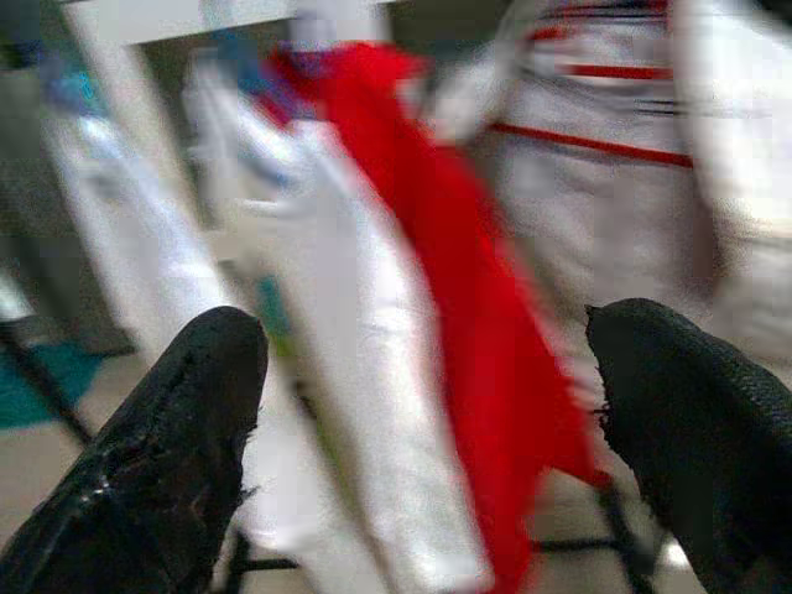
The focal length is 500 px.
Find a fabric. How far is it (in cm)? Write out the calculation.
Position in the image: (697, 420)
Endpoints: (689, 321), (689, 558)
Size in the image = 558 - 321 = 237 px
Real size ≈ 3.5 cm
Distance = focal length * real size / size in the image = 500 * 3.5 / 237 = 7.4 cm
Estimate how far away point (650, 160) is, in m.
0.343
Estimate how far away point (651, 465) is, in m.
0.082
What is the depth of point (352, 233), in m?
0.303
